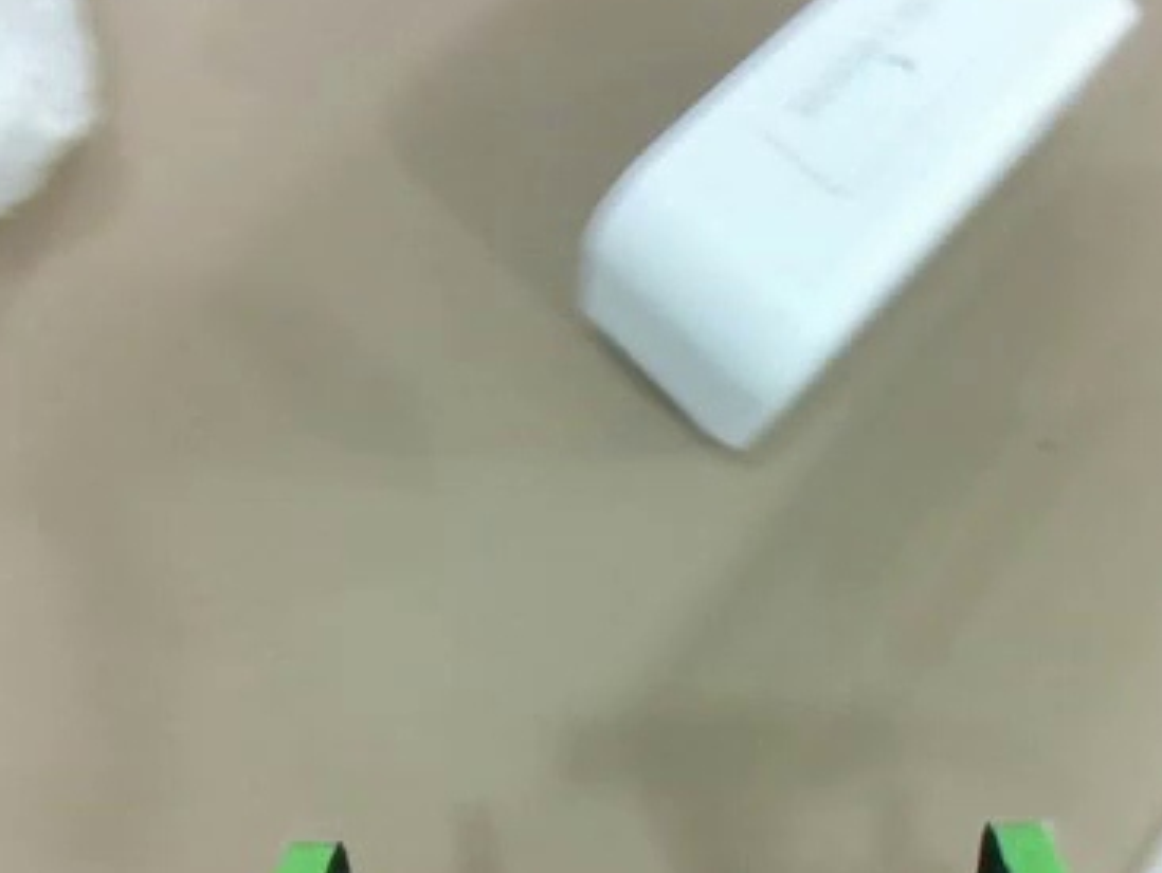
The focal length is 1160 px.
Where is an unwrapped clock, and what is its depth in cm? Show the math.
Pixel: (855, 157)
Edge pixels: (750, 61), (944, 239)
Span in the image = sqrt((944 - 750)^2 + (239 - 61)^2) = 263 px
Real span ≈ 5.1 cm
Distance from the camera = focal length * real span / span in the image = 1160 * 5.1 / 263 = 22.5 cm
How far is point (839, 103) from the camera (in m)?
0.211
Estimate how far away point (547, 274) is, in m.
0.274
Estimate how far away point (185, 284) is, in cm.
26.4
